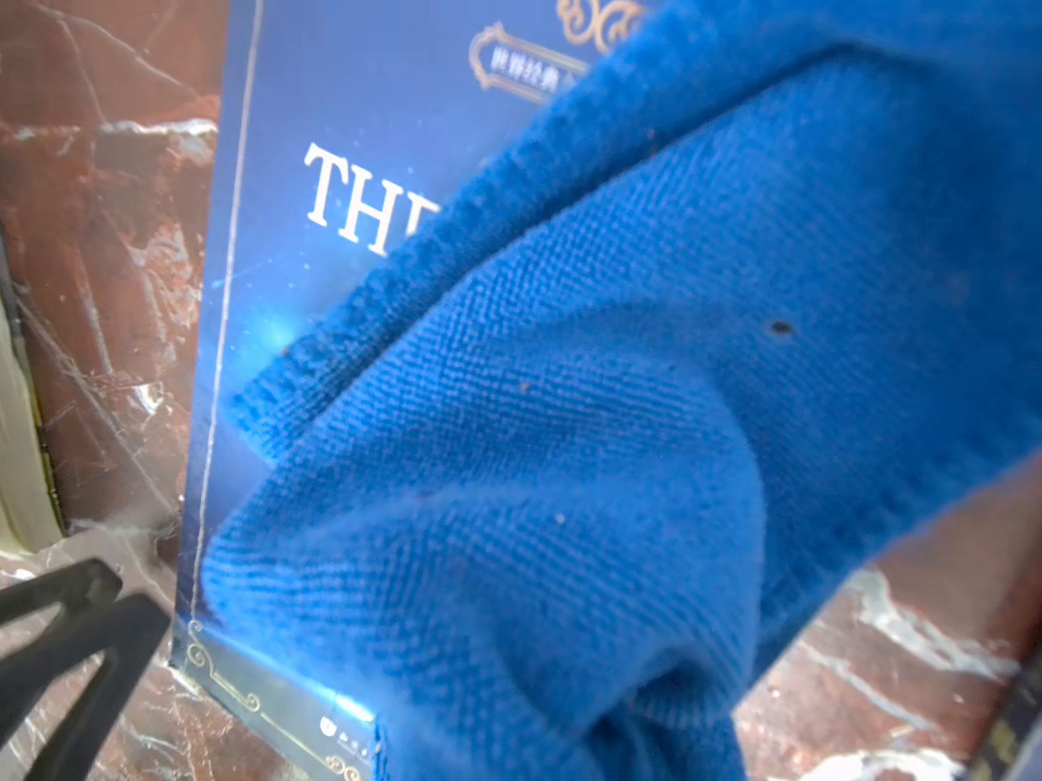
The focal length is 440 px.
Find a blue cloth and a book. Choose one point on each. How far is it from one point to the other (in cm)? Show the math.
Blue cloth: pixel (807, 269), depth ≈ 6.9 cm
Book: pixel (378, 99), depth ≈ 8.5 cm
Gap in the image plane ≈ 8.1 cm
Depth gap = 8.5 − 6.9 = 1.6 cm
Straight-line distance = √(gap in the image plane² + depth gap²) = √(8.1² + 1.6²) = 8.3 cm
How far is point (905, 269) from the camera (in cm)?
6.7
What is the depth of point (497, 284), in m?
0.073
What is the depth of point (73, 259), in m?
0.129
